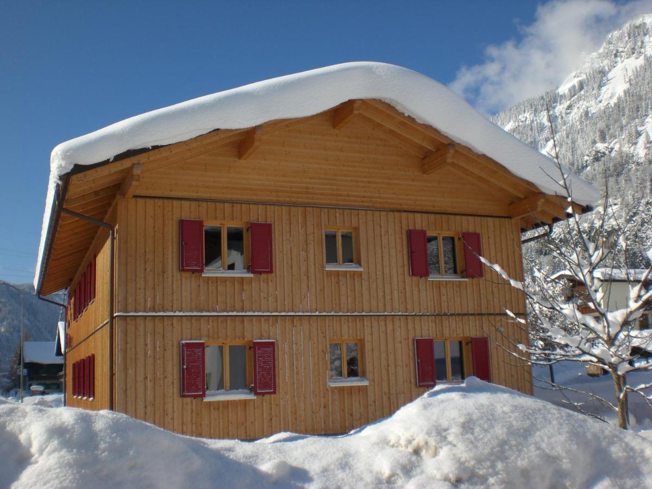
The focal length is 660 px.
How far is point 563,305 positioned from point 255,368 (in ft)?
20.7

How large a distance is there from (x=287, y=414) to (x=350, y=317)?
2.28 meters

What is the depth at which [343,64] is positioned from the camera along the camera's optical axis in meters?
12.0

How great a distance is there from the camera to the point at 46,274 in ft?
65.1

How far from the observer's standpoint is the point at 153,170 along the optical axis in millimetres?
11789

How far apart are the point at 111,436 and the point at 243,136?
8.41 meters

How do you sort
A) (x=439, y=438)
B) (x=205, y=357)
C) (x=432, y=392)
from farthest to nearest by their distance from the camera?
1. (x=205, y=357)
2. (x=432, y=392)
3. (x=439, y=438)

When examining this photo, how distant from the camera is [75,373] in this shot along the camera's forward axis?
20625 millimetres

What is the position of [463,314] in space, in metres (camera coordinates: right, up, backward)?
(2.95, -1.51, -14.15)

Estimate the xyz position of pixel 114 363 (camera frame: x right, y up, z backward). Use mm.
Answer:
(-3675, -2076, -11484)

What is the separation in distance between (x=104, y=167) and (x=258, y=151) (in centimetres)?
317

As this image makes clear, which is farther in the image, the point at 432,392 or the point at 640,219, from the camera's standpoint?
the point at 640,219

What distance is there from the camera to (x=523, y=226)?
1611cm

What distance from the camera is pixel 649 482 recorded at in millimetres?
5000

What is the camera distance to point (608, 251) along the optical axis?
710 cm

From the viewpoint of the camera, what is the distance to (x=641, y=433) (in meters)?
7.11

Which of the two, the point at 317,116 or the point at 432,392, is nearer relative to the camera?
the point at 432,392

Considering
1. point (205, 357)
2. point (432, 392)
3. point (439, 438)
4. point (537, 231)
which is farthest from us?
point (537, 231)

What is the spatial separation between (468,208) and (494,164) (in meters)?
1.31

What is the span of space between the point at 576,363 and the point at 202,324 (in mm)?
23579

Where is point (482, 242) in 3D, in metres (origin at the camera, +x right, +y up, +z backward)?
(3.49, 0.05, -14.70)

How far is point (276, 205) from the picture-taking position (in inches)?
508

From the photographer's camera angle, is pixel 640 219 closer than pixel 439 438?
No
